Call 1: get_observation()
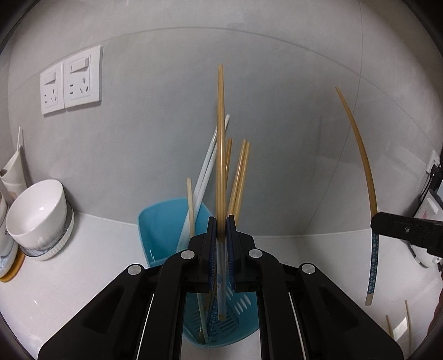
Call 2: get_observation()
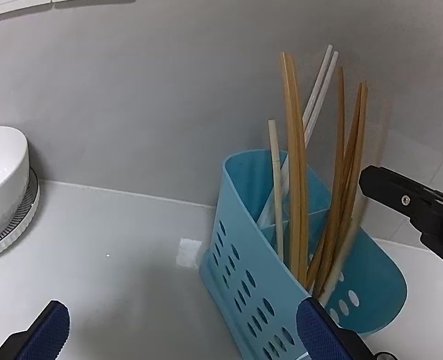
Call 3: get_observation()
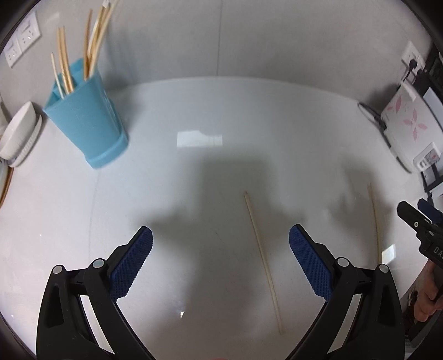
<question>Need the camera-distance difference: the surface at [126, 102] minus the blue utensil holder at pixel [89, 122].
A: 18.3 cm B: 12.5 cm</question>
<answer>B</answer>
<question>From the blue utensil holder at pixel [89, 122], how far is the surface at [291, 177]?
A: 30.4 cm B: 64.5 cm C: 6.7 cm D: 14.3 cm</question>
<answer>A</answer>
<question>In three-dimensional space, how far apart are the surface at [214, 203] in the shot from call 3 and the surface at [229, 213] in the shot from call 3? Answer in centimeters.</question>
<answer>2.4 cm</answer>
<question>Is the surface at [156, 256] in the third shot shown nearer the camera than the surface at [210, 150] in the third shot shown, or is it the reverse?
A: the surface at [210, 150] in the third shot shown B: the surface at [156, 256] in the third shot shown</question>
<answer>B</answer>
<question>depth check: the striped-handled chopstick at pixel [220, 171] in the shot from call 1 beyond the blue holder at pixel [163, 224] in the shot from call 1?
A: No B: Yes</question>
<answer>A</answer>
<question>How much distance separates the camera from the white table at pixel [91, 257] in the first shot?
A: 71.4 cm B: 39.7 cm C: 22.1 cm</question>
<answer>C</answer>
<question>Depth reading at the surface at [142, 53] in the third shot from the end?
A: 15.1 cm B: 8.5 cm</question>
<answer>A</answer>
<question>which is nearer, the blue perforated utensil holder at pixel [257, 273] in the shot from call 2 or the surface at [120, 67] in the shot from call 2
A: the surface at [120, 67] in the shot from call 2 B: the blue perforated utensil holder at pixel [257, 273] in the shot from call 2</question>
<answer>B</answer>
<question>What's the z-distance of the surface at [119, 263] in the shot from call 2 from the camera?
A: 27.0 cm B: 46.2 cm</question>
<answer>A</answer>
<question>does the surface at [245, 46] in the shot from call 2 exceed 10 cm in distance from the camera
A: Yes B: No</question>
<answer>A</answer>
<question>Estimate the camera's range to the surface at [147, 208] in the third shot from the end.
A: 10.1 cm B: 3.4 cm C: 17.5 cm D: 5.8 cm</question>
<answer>C</answer>
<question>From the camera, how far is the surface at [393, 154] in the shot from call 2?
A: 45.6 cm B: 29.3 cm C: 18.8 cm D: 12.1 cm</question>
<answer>B</answer>
